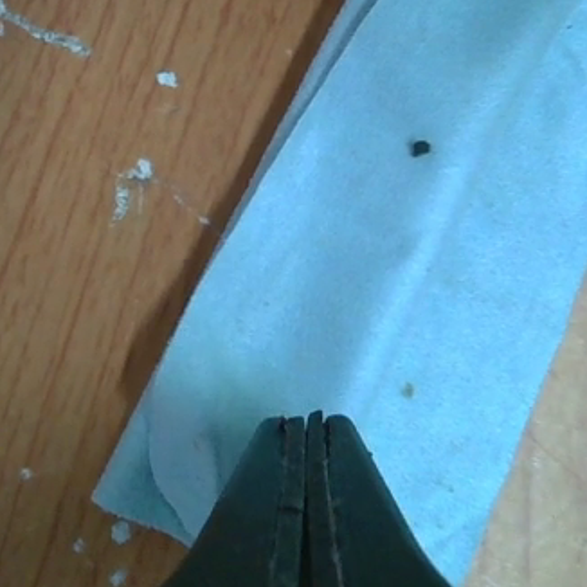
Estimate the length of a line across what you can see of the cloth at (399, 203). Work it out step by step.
True size: about 5.9 cm
Edges: (274, 140), (575, 291)
Size in pixels = sqrt((575 - 274)^2 + (291 - 140)^2) = 337 px
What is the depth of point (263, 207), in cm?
11.2
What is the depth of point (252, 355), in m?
0.109
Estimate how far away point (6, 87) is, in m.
0.118
